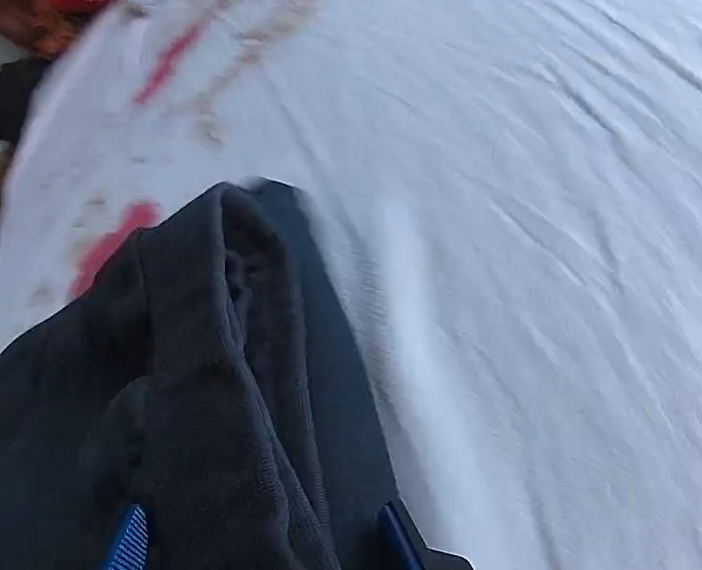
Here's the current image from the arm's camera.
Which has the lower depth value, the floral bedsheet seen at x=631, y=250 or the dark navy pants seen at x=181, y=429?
The dark navy pants.
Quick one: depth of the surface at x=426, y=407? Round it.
~16 centimetres.
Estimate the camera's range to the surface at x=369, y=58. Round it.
~26 centimetres.
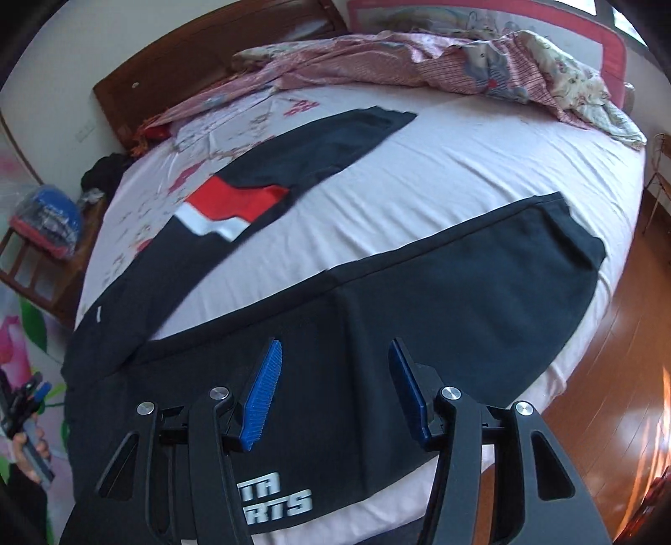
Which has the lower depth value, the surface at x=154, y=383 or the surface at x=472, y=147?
The surface at x=154, y=383.
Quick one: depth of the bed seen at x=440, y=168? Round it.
~31 centimetres.
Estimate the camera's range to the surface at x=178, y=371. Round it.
~24 centimetres.
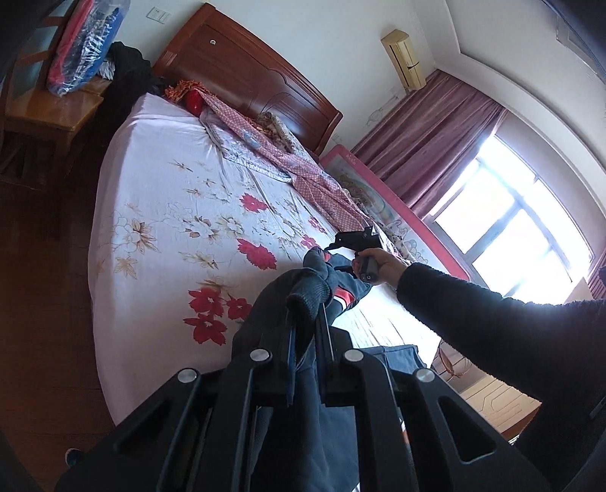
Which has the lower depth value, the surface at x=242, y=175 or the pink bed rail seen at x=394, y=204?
The surface at x=242, y=175.
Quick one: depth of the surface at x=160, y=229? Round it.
~33 centimetres.
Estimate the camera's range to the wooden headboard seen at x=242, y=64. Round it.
~123 centimetres.
